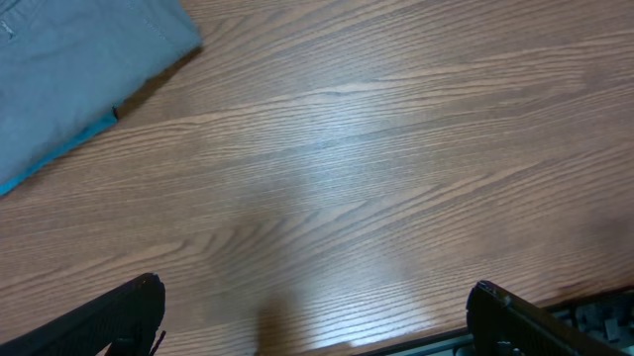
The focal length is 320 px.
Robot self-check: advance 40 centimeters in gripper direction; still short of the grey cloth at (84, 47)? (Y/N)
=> N
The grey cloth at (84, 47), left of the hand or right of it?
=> I'd say left.
